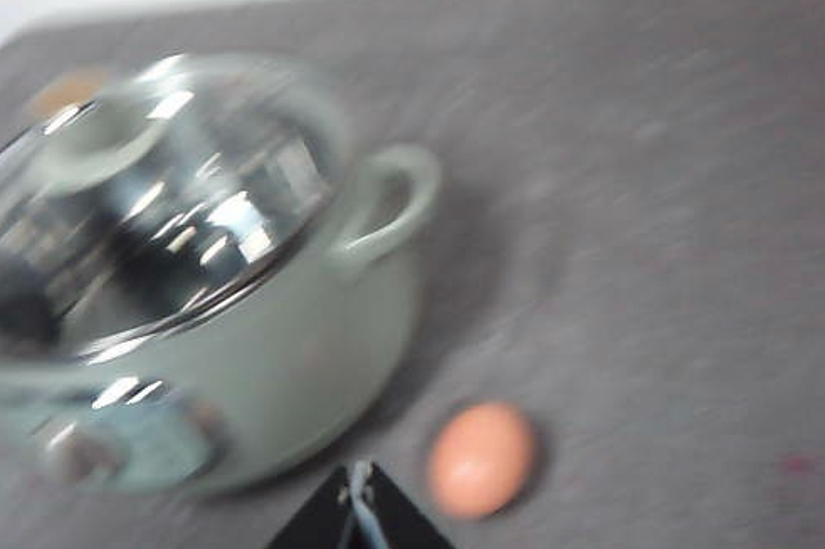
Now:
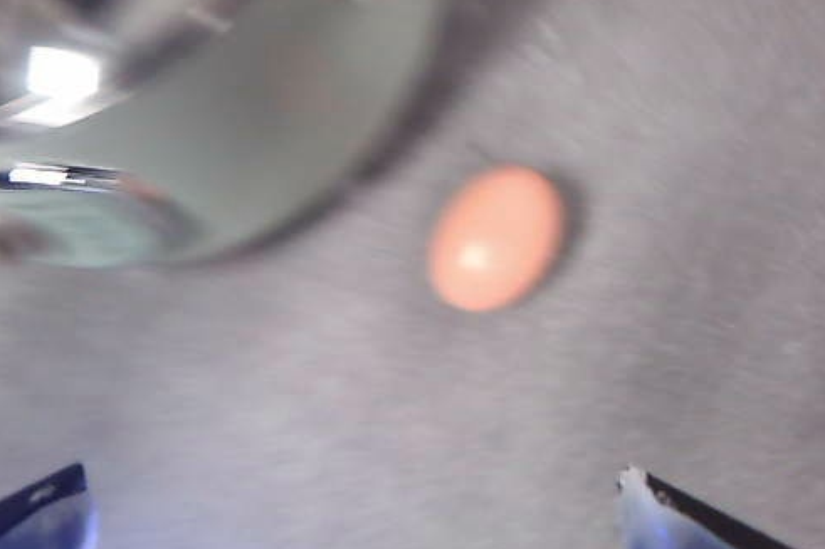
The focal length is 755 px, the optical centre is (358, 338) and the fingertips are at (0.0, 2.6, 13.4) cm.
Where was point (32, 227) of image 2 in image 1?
[111, 440]
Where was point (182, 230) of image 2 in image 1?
[226, 452]
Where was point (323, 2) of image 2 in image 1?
[330, 285]
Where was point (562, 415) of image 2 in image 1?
out of view
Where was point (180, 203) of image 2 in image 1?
[230, 421]
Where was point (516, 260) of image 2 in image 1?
[499, 476]
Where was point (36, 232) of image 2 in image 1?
[113, 446]
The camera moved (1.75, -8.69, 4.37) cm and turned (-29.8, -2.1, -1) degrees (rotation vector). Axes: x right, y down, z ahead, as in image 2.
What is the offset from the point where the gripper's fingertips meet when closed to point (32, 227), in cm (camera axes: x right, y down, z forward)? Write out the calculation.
Same point in image 1: (111, 440)
Lens distortion: small
Without the rotation = (111, 440) rotated by (29.8, 2.1, 1) degrees = (127, 28)
Parallax in y = 28 − 227 = -199 px
Pixels from centre = 28 − 338 = -310 px
Depth = (focal length × move down − pixels from centre × move ahead) / parallax = (755 × (-8.69) − (-310) × 4.37) / (-199) = (-6560.95 − (-1354.7)) / (-199) = -5206.25 / (-199) = 26.2 cm
Right of the camera = (x − centre x) × depth / focal length = (32 − 358) × 26.2 / 755 = -11.3 cm
Down from the camera = (y − centre y) × depth / focal length = (227 − 338) × 26.2 / 755 = -3.9 cm
Offset = (right, down, depth) − fingertips = (-11.3, -3.9, 26.2) − (0.0, 2.6, 13.4) = (-11.3, -6.5, 12.8) cm
Would closing now pinch that exact spot? no
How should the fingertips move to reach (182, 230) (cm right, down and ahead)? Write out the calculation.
Same point in image 1: (226, 452)
Lens distortion: small
Without the rotation = (226, 452) rotated by (29.8, 2.1, 1) degrees = (249, 43)
Parallax in y = 43 − 230 = -187 px
Pixels from centre = 43 − 338 = -295 px
Depth = (focal length × move down − pixels from centre × move ahead) / parallax = (755 × (-8.69) − (-295) × 4.37) / (-187) = (-6560.95 − (-1289.15)) / (-187) = -5271.8 / (-187) = 28.2 cm
Right of the camera = (x − centre x) × depth / focal length = (182 − 358) × 28.2 / 755 = -6.6 cm
Down from the camera = (y − centre y) × depth / focal length = (230 − 338) × 28.2 / 755 = -4.0 cm
Offset = (right, down, depth) − fingertips = (-6.6, -4.0, 28.2) − (0.0, 2.6, 13.4) = (-6.6, -6.6, 14.8) cm
Would closing now pinch that exact spot? no
